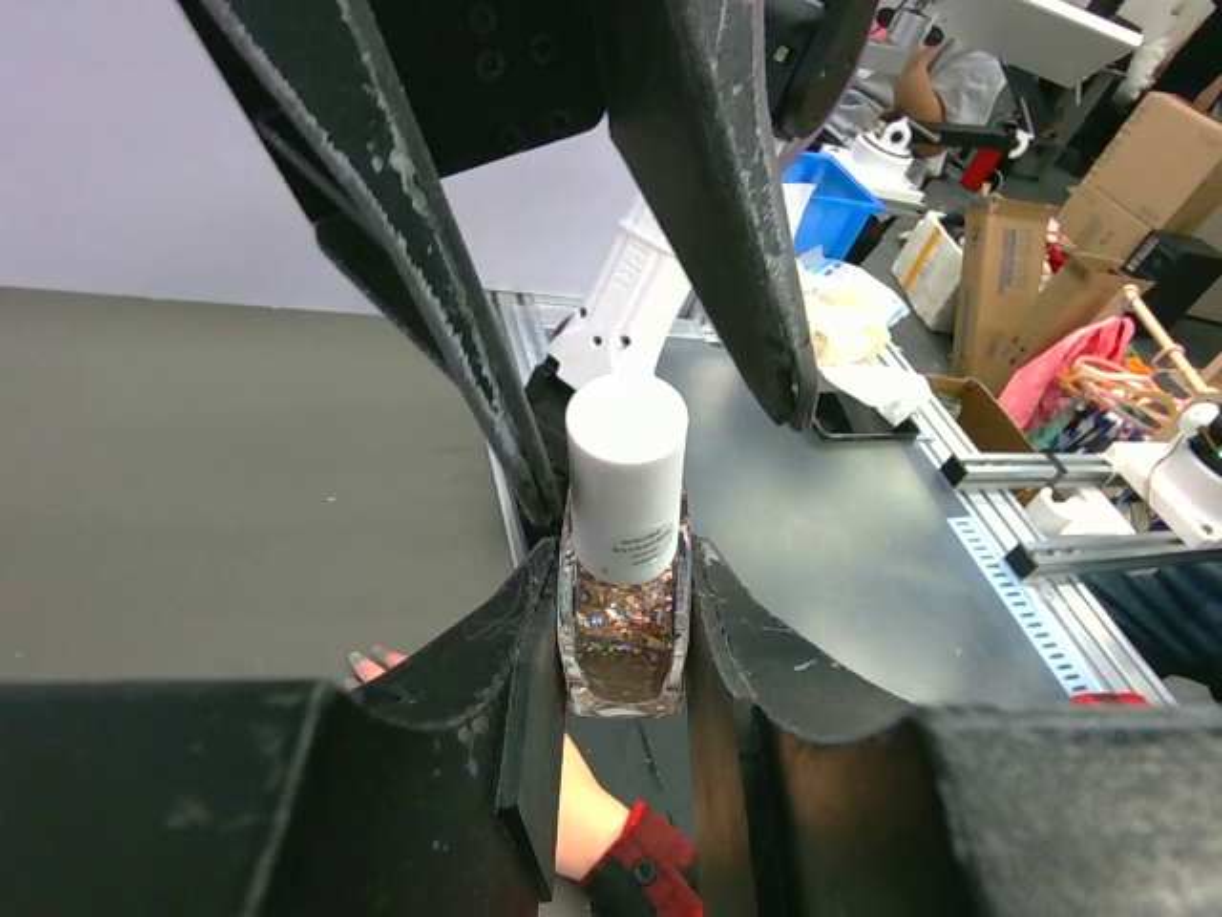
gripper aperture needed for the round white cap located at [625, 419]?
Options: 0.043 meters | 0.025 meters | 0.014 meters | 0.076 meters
0.014 meters
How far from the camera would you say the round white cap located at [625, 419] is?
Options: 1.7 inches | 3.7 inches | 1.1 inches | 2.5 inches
3.7 inches
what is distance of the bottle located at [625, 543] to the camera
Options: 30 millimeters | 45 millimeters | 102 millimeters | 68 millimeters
102 millimeters
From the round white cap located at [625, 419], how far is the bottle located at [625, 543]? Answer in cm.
1.9 centimeters
